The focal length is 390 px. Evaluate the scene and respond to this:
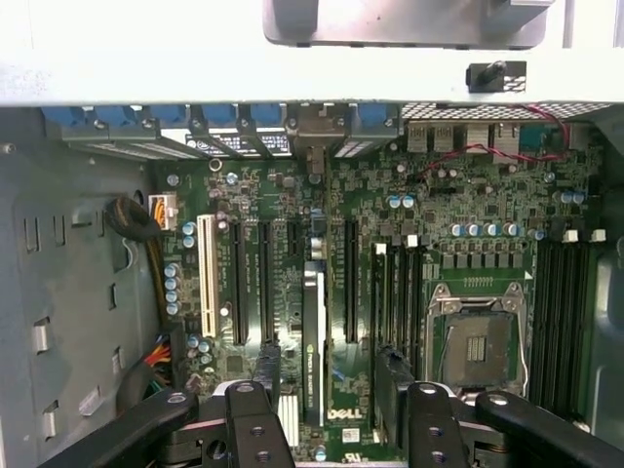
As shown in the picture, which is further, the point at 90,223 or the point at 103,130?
the point at 90,223

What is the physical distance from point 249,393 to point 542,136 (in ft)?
0.887

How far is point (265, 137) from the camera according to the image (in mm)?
178

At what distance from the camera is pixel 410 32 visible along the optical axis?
10.94 inches

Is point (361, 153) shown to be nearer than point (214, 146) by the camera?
No

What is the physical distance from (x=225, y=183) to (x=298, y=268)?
80mm

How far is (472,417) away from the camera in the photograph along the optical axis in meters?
0.096

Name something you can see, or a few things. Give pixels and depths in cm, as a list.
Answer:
- gpu (313,346): 21.1 cm
- motherboard (469,211): 27.8 cm
- bare processor socket (479,340): 28.9 cm

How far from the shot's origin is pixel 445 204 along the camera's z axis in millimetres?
277

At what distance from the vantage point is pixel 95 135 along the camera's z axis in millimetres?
162

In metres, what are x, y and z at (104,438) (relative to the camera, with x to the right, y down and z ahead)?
(-0.043, 0.042, 0.080)

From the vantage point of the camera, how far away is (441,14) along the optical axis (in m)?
0.277

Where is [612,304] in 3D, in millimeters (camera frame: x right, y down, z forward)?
(221, 49, 278)

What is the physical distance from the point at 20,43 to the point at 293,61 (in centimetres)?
27.0

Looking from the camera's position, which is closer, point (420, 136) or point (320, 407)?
point (320, 407)

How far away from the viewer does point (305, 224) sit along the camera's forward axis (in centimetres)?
27.6

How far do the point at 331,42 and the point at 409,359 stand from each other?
0.242 meters

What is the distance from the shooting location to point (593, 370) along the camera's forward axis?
0.956 feet
